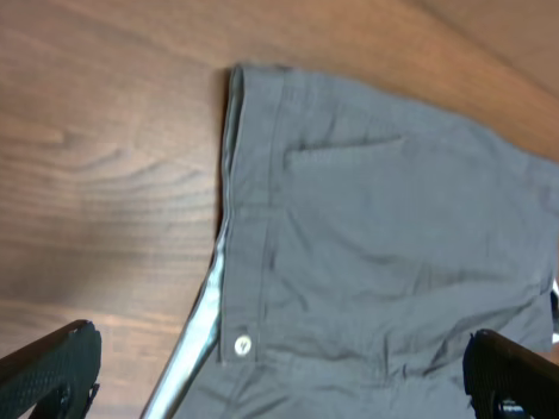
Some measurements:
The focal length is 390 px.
In the wrist camera image, pointing straight at the little white button requires the gripper to move down.
To line up with the grey garment at (393, 217), the gripper must shift right.
Measured sideways from the fingers, the position of the little white button is 36 mm left.
Looking down the gripper's axis, the fingertips are behind the little white button by 171 mm.
